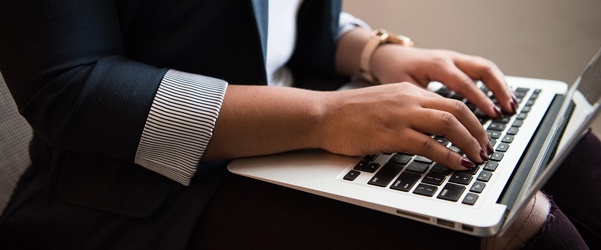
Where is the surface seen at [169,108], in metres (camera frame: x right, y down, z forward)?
(-0.16, -0.02, 0.47)

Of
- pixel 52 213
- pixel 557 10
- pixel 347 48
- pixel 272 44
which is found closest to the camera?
pixel 52 213

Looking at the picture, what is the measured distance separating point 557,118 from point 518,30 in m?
0.86

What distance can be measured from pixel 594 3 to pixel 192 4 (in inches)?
47.3

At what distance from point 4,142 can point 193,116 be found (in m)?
0.46

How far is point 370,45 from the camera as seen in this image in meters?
0.85

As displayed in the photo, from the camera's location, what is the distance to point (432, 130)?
45 cm

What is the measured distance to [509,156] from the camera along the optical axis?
1.51 feet

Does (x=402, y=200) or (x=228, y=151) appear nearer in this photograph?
(x=402, y=200)

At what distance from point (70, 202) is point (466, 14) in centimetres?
130

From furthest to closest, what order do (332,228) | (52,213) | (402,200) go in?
1. (52,213)
2. (332,228)
3. (402,200)

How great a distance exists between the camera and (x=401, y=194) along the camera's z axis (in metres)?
0.40

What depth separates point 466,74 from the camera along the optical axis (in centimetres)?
70

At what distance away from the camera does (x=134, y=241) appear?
20.9 inches

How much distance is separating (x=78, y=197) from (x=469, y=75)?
2.28 ft

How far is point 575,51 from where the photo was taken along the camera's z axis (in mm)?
1184

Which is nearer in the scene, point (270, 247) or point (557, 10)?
point (270, 247)

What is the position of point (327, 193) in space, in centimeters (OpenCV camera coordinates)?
(3, 8, 41)

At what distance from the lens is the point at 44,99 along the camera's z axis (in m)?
0.46

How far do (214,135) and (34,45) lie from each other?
230 mm

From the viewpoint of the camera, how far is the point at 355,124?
0.48 meters

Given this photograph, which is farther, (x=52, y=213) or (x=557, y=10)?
(x=557, y=10)

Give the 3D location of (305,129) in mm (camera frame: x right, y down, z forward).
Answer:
(7, 6, 498)
